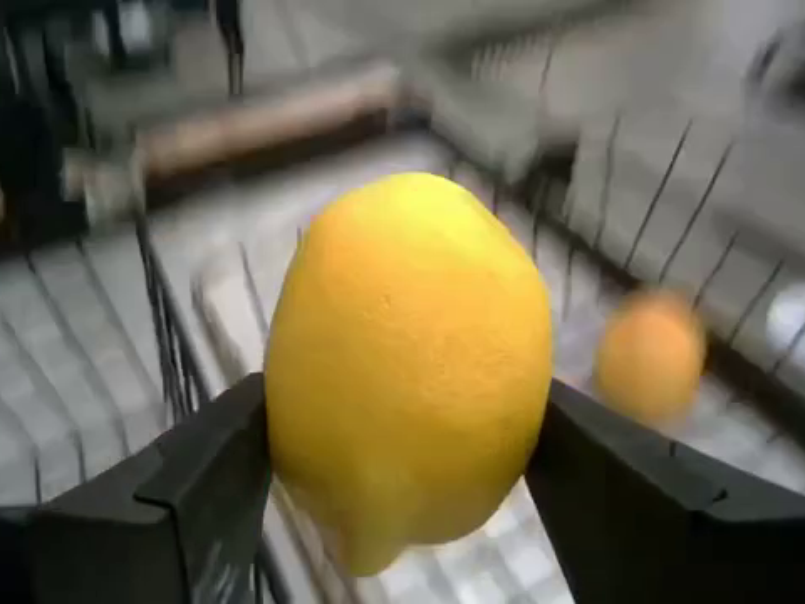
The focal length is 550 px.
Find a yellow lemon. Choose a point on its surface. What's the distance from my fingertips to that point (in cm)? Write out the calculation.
Where the fingertips would meet: pixel (392, 397), depth: about 10.9 cm
Yellow lemon: pixel (408, 378), depth: about 7.9 cm
Ahead = object depth - fingertip depth = 7.9 - 10.9 = -3.0 cm
Right of the fingertips: about -0.1 cm
Down from the fingertips: about -0.8 cm
Straight-line distance = sqrt(ahead^2 + right^2 + down^2) = sqrt((-3.0)^2 + (-0.1)^2 + (-0.8)^2) = 3.1 cm
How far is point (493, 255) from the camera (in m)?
0.087
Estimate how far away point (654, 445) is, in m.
0.072
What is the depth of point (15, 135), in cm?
41.9
